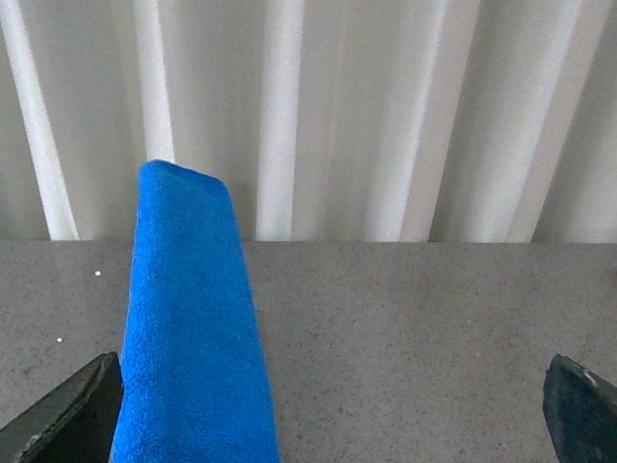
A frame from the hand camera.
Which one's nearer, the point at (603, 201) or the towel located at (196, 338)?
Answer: It looks like the towel located at (196, 338) is nearer.
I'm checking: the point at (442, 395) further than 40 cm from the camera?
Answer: yep
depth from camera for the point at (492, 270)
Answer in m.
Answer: It's 0.703 m away.
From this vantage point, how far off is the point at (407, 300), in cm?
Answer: Close to 62.5 cm.
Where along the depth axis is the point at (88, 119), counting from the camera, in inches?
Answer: Somewhere near 24.8 in.
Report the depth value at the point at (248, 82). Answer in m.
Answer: I'd estimate 0.639 m.
